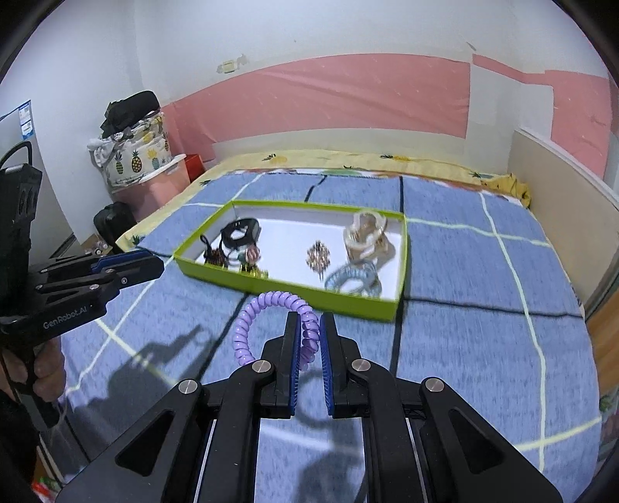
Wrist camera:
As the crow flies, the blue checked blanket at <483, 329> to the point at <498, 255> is 14.0 centimeters.
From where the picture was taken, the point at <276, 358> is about 8.4 centimeters away.
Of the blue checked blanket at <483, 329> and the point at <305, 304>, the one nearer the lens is the point at <305, 304>.
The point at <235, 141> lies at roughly 152.7 centimeters from the camera.
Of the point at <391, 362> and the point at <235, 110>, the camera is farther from the point at <235, 110>.
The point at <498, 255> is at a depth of 25.8 centimeters.
